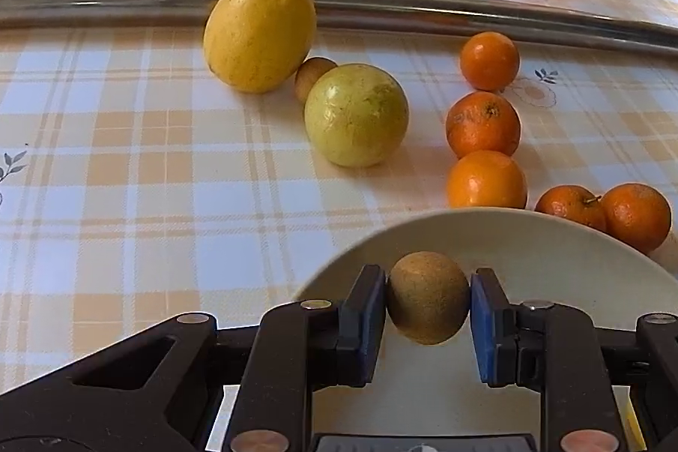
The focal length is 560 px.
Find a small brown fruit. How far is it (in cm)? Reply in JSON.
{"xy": [428, 287], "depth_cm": 13.6}
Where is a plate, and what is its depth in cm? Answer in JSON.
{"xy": [428, 392], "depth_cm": 18.3}
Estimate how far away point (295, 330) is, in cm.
9.2
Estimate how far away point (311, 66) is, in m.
0.279
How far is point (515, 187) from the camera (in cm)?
24.1
